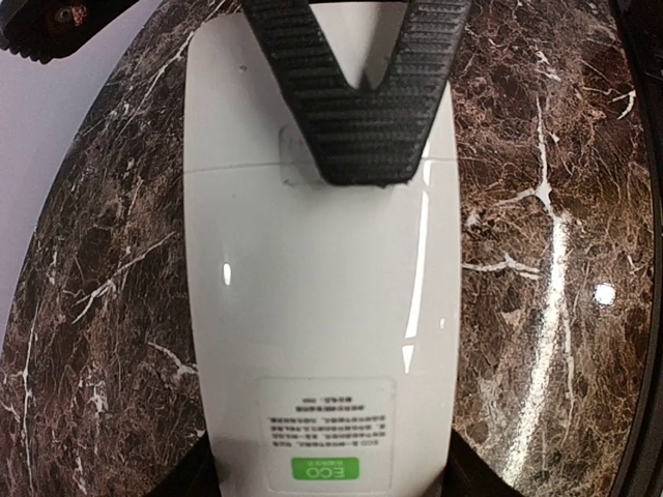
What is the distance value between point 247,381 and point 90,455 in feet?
1.185

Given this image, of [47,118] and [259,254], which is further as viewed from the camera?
[47,118]

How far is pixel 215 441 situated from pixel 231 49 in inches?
3.32

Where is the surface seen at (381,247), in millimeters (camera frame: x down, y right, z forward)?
(0, 11, 65)

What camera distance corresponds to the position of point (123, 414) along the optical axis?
0.910ft

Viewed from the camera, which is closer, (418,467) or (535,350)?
(418,467)

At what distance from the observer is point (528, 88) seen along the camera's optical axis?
0.271 metres

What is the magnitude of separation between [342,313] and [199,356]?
0.031 meters

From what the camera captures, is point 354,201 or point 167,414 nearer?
point 354,201

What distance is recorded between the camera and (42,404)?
30.7 centimetres

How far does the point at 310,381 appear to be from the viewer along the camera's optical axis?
67 mm

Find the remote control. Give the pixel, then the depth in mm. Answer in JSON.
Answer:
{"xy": [321, 310], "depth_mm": 66}

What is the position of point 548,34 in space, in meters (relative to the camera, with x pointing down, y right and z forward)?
(-0.234, 0.245, 0.282)

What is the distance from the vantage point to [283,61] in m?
0.050

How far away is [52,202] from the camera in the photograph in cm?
39.4

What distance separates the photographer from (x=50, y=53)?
86mm

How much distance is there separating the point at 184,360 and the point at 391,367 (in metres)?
0.259

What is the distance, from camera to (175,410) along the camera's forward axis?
26.7 centimetres
